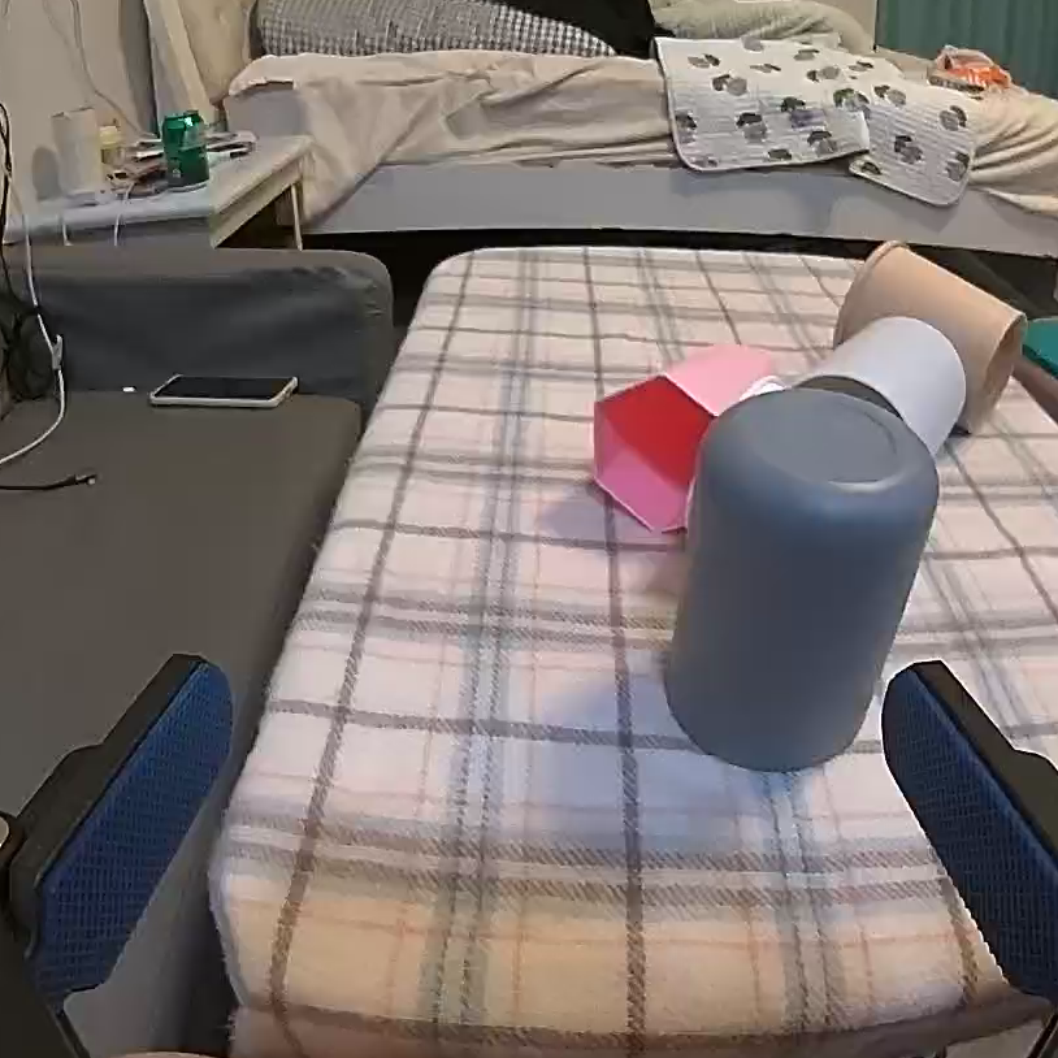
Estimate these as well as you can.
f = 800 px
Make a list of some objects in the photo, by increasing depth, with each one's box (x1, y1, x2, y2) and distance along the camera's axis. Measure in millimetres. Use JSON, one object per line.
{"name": "blue-gray cup", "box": [664, 387, 938, 769], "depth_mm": 186}
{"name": "white cup", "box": [803, 315, 967, 454], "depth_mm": 329}
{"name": "beige cup", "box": [833, 242, 1024, 432], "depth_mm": 365}
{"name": "smartphone", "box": [148, 374, 298, 409], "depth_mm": 845}
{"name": "green can", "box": [160, 110, 209, 187], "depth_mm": 982}

